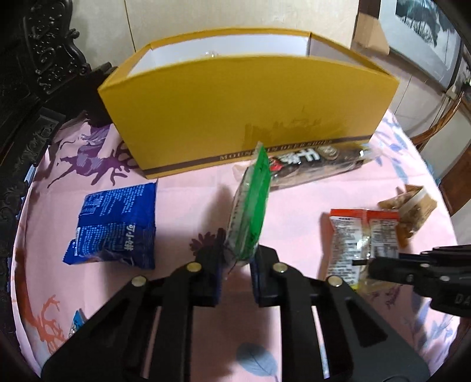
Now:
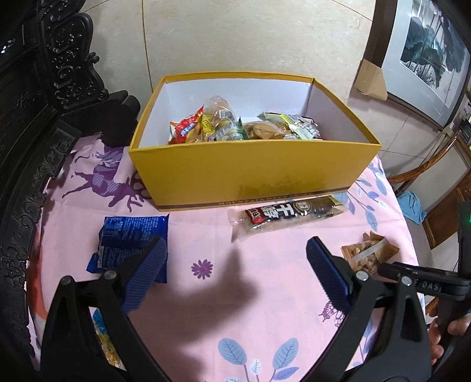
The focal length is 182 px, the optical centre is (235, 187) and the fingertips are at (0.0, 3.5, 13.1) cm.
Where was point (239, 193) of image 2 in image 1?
[245, 138]
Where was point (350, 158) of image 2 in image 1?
[370, 92]
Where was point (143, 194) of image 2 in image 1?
[129, 164]
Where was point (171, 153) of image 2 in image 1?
[151, 80]
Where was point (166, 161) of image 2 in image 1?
[145, 95]
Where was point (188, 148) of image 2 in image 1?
[172, 70]
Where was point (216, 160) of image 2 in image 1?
[211, 85]
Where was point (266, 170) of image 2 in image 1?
[277, 100]
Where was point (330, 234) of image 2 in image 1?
[362, 188]
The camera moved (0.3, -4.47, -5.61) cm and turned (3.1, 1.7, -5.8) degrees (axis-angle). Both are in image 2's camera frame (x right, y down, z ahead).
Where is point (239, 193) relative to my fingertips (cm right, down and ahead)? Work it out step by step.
Match in image 1: (245, 138)
Lens distortion: small
With the camera's turn undone = (245, 138) rotated by (-3.1, -1.7, 5.8) degrees = (244, 149)
Parallax in y = 149 - 193 = -44 px
Pixels from centre = 149 - 187 = -38 px
Depth = (focal length · move down - pixels from centre · move ahead) / parallax = (182 · (-4.47) - (-38) · (-5.61)) / (-44) = (-813.54 - 213.18) / (-44) = -1026.72 / (-44) = 23.3 cm
Right of the camera = (x - centre x) · depth / focal length = (239 - 235) · 23.3 / 182 = 0.5 cm
Down from the camera = (y - centre y) · depth / focal length = (193 - 187) · 23.3 / 182 = 0.8 cm
From the fingertips = (right, down, depth) - fingertips = (0.5, 0.8, 23.3) - (0.0, 3.5, 13.1) = (0.5, -2.7, 10.2) cm
Would the fingertips close on that exact spot? no
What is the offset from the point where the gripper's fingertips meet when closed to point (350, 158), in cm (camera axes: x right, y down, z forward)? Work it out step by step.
Match in image 1: (370, 92)
Lens distortion: too large to triangulate
Depth by eye ≈ 20.7 cm
Right of the camera ≈ 15.6 cm
Down from the camera ≈ -3.8 cm
From the fingertips = (right, down, depth) - fingertips = (15.6, -3.8, 20.7) - (0.0, 3.5, 13.1) = (15.6, -7.3, 7.6) cm
Would the fingertips close on that exact spot? no
